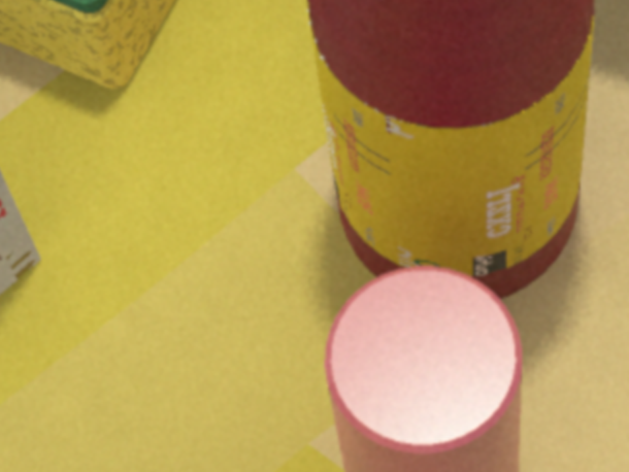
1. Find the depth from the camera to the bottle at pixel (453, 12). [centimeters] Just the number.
34.6
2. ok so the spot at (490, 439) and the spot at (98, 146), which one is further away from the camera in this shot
spot at (98, 146)
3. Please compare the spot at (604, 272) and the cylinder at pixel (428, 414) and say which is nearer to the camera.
cylinder at pixel (428, 414)
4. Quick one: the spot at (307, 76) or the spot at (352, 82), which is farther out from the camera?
spot at (307, 76)
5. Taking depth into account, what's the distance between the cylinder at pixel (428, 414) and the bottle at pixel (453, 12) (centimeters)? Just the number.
6.0
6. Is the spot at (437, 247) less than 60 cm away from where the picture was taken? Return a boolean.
true
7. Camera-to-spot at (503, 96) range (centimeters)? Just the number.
36.2
